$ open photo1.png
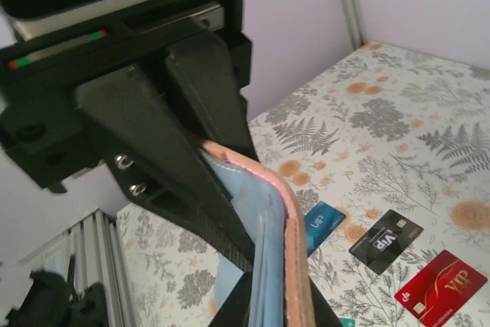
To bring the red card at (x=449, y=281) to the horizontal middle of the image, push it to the left.
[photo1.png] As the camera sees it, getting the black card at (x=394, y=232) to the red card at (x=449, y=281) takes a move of 3.6 cm to the right, 4.3 cm down and 6.7 cm back.
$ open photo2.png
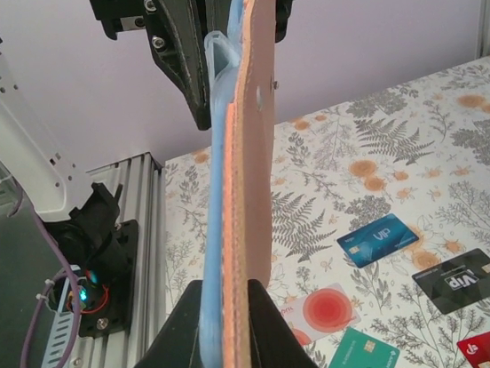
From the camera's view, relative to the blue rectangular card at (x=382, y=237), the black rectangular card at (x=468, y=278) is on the right.
